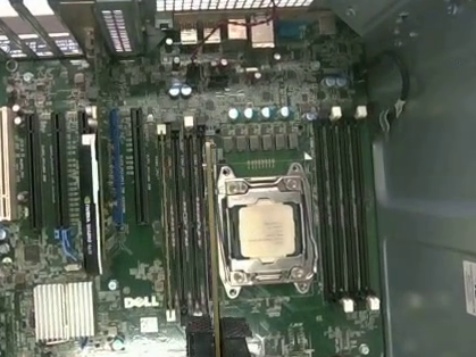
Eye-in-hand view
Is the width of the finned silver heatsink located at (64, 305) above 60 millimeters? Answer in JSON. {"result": false}
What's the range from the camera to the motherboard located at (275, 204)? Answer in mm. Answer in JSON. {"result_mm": 352}
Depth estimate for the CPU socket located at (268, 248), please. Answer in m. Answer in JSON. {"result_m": 0.349}
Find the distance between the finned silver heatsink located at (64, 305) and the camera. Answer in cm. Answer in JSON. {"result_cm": 33.9}
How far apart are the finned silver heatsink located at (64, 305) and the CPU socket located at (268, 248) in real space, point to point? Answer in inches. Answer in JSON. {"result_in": 6.4}
